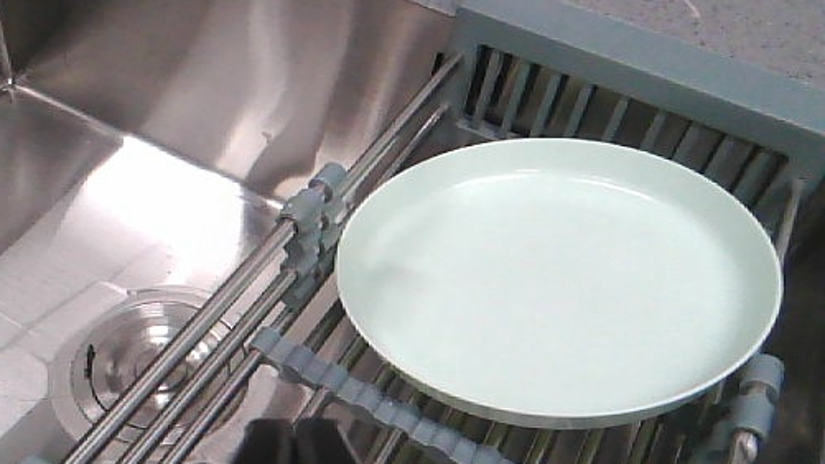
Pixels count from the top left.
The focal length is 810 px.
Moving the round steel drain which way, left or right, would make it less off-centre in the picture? Right.
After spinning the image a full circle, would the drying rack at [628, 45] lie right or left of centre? Right.
